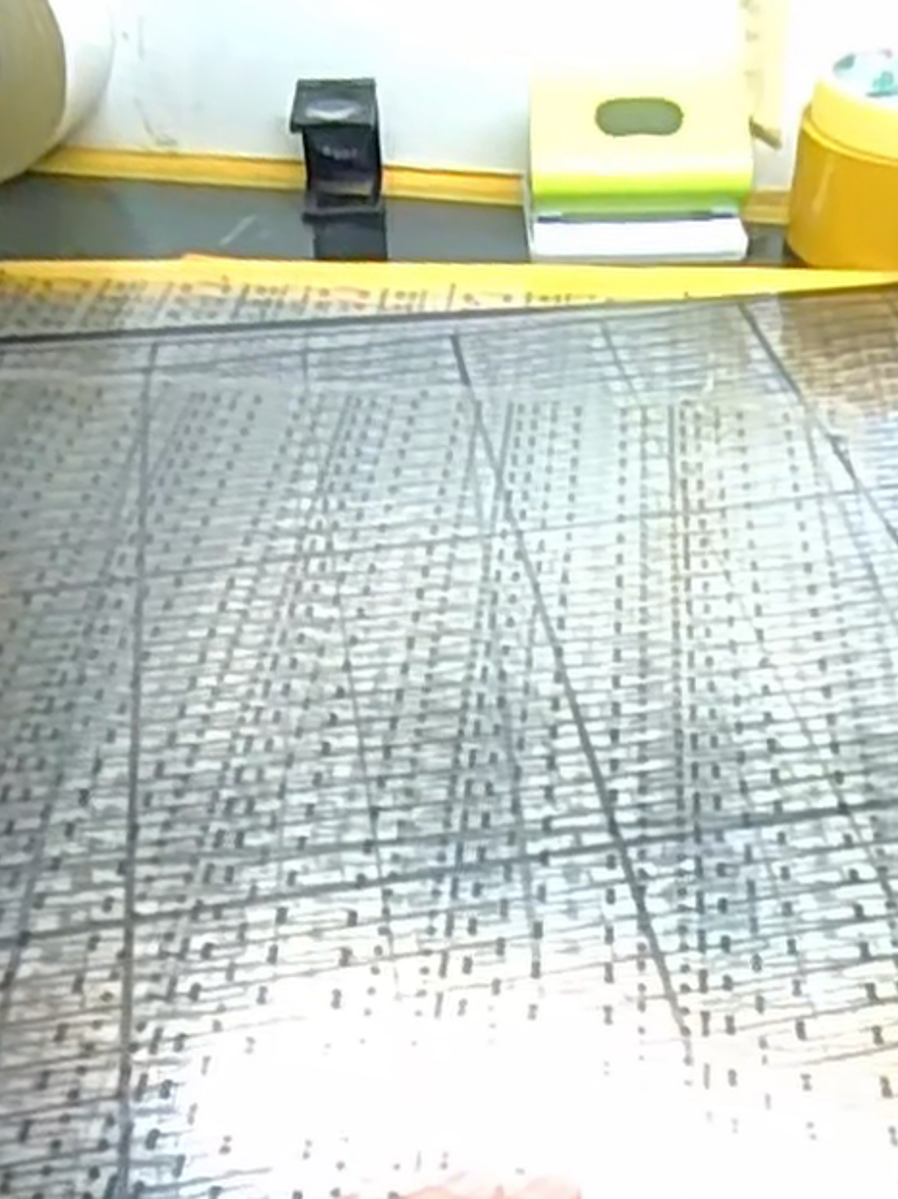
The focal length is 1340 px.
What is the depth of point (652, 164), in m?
0.571
